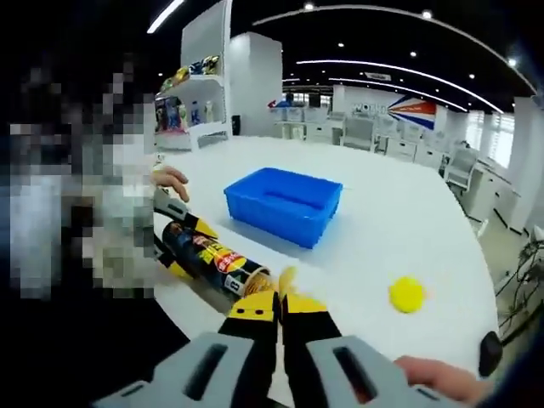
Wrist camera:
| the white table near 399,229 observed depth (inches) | 14.6 |
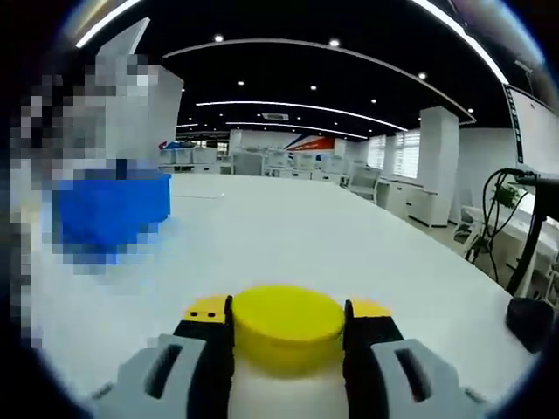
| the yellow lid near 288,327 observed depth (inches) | 3.0 |
